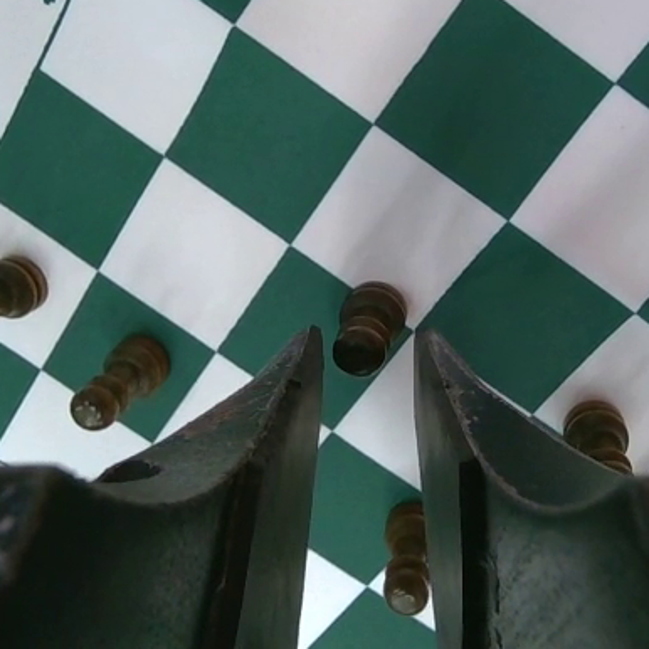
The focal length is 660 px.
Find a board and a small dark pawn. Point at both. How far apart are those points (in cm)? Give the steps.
Board: pixel (580, 94), depth ≈ 14.1 cm
Small dark pawn: pixel (375, 310), depth ≈ 15.3 cm
Offset across the image ≈ 6.5 cm
Depth offset = 15.3 - 14.1 = 1.2 cm
Straight-line distance = sqrt(offset across the image^2 + depth offset^2) = sqrt(6.5^2 + 1.2^2) = 6.6 cm
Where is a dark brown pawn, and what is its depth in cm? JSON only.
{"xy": [12, 288], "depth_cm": 16.4}
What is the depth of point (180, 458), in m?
0.077
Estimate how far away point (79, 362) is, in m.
0.179
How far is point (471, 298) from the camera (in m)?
0.158
